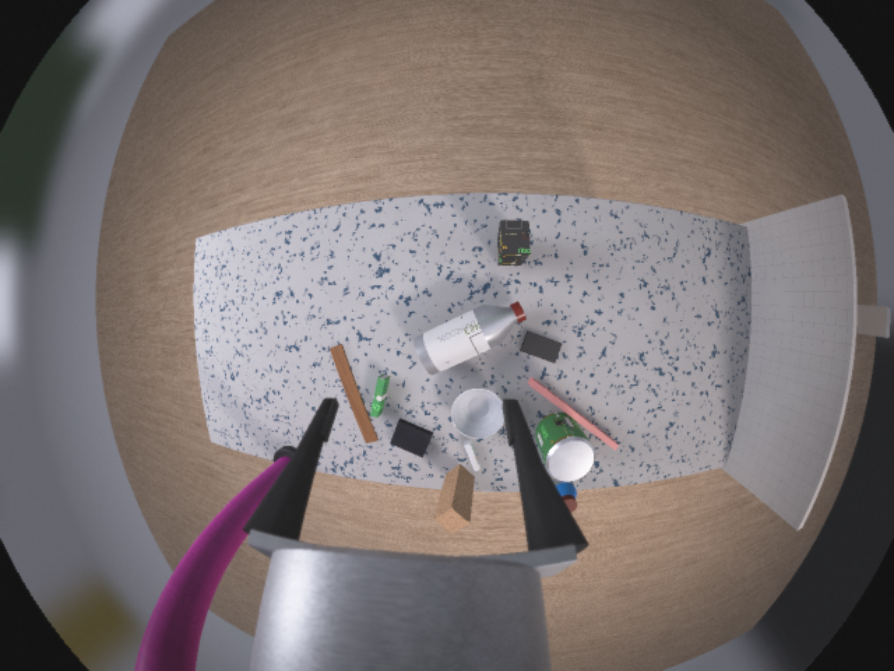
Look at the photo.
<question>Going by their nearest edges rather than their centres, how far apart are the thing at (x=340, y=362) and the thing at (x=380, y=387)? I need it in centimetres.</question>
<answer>1.6 centimetres</answer>
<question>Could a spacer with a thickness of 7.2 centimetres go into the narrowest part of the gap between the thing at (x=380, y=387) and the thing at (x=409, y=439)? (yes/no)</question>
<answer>no</answer>
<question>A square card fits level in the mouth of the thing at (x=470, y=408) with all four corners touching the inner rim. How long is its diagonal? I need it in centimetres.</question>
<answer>8.1 centimetres</answer>
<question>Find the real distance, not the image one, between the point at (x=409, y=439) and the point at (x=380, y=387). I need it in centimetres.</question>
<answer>10.5 centimetres</answer>
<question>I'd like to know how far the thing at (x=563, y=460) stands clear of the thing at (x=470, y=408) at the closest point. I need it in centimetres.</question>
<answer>6.3 centimetres</answer>
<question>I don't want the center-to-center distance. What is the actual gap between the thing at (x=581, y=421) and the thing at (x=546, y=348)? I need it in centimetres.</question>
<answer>3.4 centimetres</answer>
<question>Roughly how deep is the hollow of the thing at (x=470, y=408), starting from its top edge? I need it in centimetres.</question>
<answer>3.3 centimetres</answer>
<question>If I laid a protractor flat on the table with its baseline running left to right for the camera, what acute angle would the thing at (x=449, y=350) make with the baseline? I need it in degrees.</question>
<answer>26 degrees</answer>
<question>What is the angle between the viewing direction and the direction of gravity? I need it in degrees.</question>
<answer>9 degrees</answer>
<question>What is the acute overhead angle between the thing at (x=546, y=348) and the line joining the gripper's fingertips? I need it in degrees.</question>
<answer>19 degrees</answer>
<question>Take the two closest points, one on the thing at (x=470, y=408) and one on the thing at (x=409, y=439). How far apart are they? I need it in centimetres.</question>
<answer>5.4 centimetres</answer>
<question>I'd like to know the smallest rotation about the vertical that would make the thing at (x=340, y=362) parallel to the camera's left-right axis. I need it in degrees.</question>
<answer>71 degrees</answer>
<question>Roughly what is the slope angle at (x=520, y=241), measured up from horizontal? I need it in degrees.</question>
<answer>0 degrees</answer>
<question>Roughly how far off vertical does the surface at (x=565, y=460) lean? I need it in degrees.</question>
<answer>90 degrees</answer>
